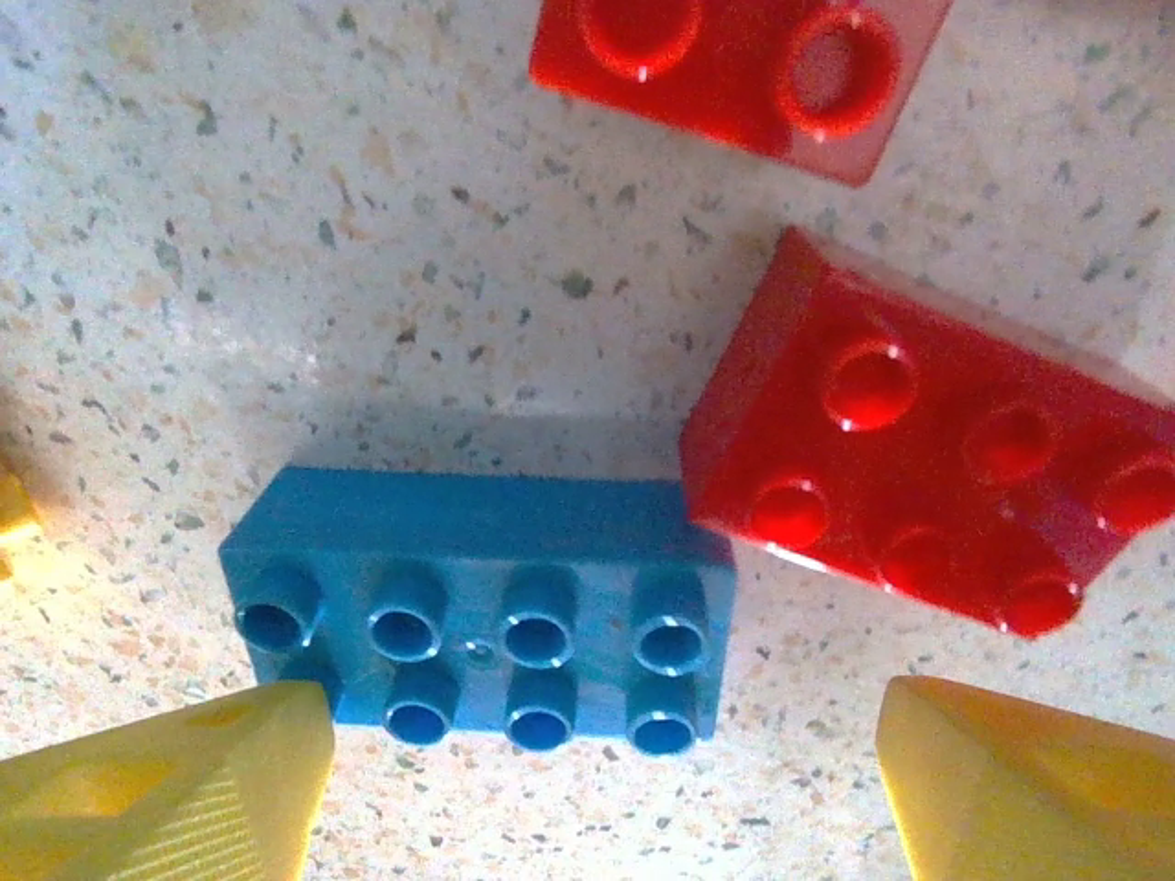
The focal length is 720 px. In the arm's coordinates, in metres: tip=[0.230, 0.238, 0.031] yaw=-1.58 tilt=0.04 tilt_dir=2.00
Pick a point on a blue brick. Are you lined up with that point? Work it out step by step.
Blue brick: pixel (481, 551)
Spot straight below the gripper: (601, 699)
Error right in the image ≈ -0.014 m
Error up in the image ≈ 0.023 m
Image right, in the arm's axes = (cos(yaw), sin(yaw)) = (cos(-1.58), sin(-1.58)) = (-0.009, -1.000)
Image up, in the arm's axes = (-sin(yaw), cos(yaw)) = (1.000, -0.009)
Move = error right × image right + error up × image up = -0.014 × (-0.009, -1.000) + 0.023 × (1.000, -0.009) = (0.023, 0.014) m
Goal = tip + move = (0.230, 0.238) + (0.023, 0.014) = (0.253, 0.252) m
Length of the move = √(0.023² + 0.014²) = 0.027 m
Lined up (within 0.02 m)? 0.027 ≥ 0.02, so no
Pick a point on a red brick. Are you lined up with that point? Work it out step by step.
Red brick: pixel (937, 441)
Spot straight below the gripper: (601, 699)
Error right in the image ≈ 0.035 m
Error up in the image ≈ 0.040 m
Image right, in the arm's axes = (cos(yaw), sin(yaw)) = (cos(-1.58), sin(-1.58)) = (-0.009, -1.000)
Image up, in the arm's axes = (-sin(yaw), cos(yaw)) = (1.000, -0.009)
Move = error right × image right + error up × image up = 0.035 × (-0.009, -1.000) + 0.040 × (1.000, -0.009) = (0.040, -0.035) m
Goal = tip + move = (0.230, 0.238) + (0.040, -0.035) = (0.270, 0.203) m
Length of the move = √(0.040² + (-0.035)²) = 0.053 m
Lined up (within 0.02 m)? 0.053 ≥ 0.02, so no
